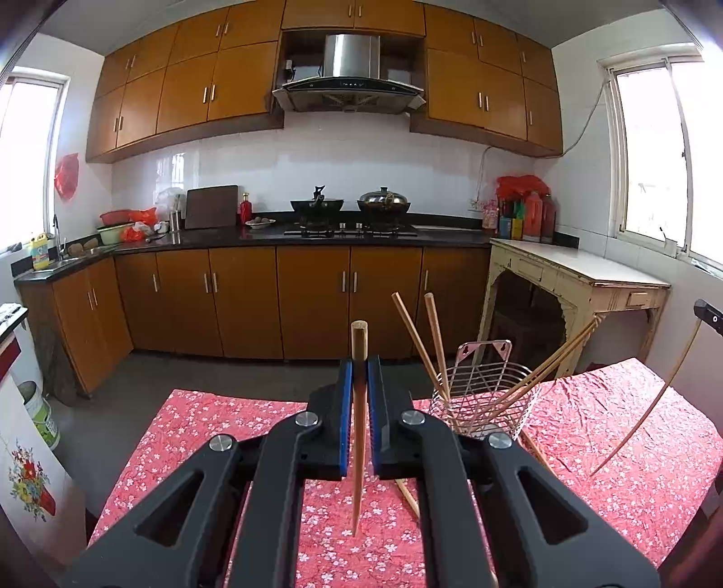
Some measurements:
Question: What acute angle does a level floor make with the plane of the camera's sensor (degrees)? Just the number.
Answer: 70

